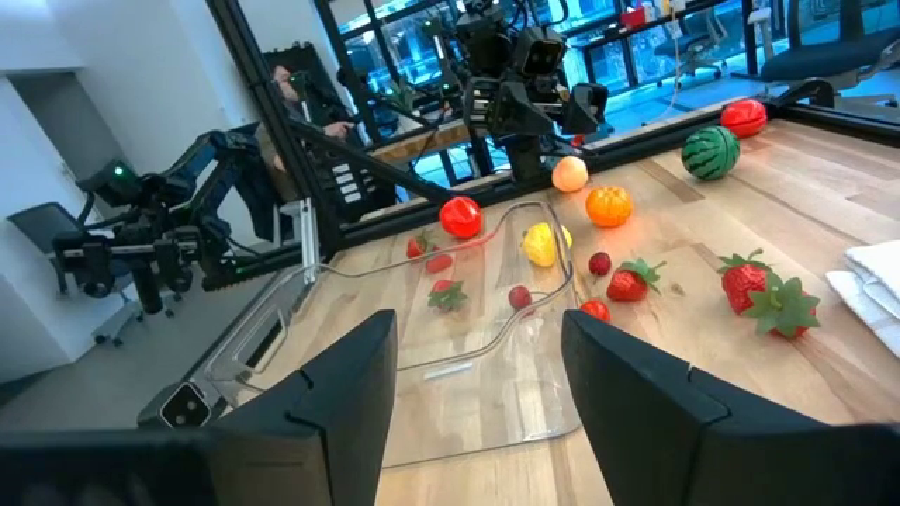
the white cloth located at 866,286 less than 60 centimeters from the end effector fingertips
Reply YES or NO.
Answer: YES
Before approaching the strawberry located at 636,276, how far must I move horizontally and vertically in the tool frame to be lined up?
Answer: Right 15.1 centimeters, down 10.1 centimeters
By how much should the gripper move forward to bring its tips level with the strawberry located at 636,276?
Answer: 26.1 centimeters
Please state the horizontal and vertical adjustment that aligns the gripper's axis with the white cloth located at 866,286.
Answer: Right 26.2 centimeters, down 6.8 centimeters
